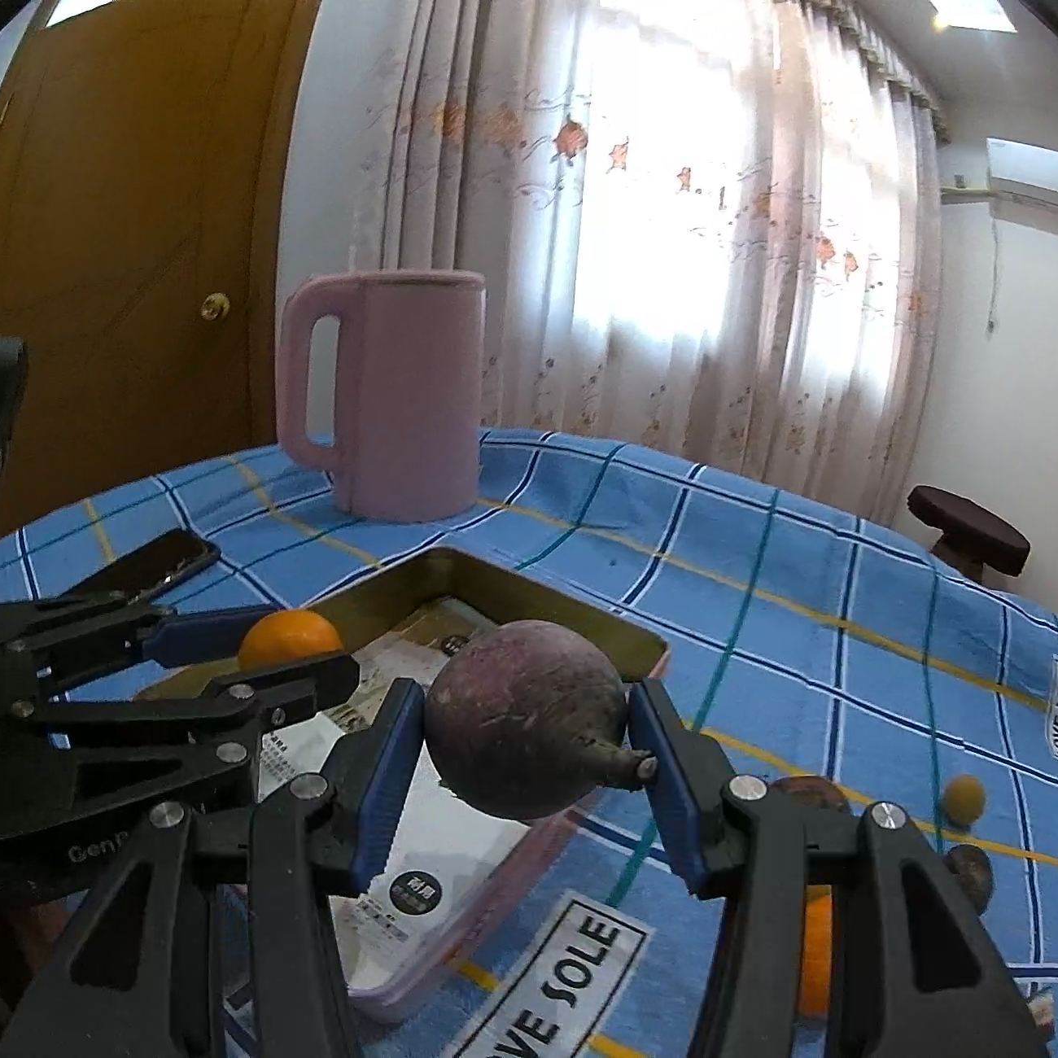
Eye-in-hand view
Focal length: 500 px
Which lies at a shorter distance from the camera: the orange seen at (290, 640) or the round purple fruit seen at (522, 721)?
round purple fruit
How wide does the round purple fruit seen at (522, 721) measure? (in centimeters)
4.9
